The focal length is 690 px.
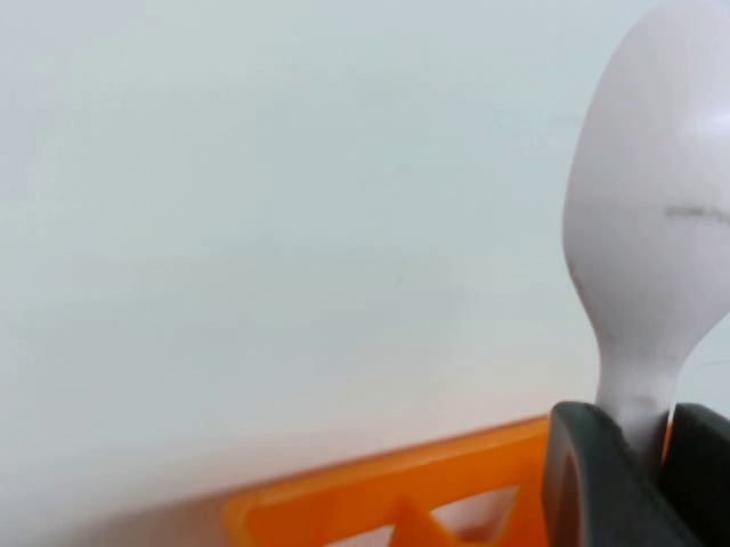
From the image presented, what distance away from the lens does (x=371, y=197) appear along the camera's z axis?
9.00 inches

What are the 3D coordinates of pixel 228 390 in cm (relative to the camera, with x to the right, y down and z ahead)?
(-4.4, 3.5, 22.9)

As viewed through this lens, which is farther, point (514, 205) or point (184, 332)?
point (514, 205)

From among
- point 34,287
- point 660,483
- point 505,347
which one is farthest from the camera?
point 505,347

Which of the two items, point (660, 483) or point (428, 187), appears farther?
point (428, 187)

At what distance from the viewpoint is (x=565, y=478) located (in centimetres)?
9.8

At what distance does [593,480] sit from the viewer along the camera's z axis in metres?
0.085

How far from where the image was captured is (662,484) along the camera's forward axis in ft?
0.358

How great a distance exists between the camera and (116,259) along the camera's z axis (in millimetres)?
195

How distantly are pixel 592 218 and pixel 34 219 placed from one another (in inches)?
5.58

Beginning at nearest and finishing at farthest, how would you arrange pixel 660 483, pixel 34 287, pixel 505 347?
pixel 660 483 < pixel 34 287 < pixel 505 347

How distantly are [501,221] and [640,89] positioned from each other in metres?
0.145

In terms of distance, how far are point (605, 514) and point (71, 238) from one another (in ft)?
0.520

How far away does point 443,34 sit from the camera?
0.735 feet

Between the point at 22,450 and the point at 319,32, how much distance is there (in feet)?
0.493

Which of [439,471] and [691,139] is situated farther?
[439,471]

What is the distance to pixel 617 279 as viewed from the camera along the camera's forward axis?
11.8cm

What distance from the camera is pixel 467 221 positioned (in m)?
0.253

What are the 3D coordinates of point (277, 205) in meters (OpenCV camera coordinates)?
(-0.026, -0.024, 0.213)

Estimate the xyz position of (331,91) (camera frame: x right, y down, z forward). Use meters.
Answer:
(-0.009, -0.059, 0.210)

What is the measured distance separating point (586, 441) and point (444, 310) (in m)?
0.169

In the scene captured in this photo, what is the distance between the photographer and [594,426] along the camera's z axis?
100mm

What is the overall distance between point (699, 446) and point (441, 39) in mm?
164
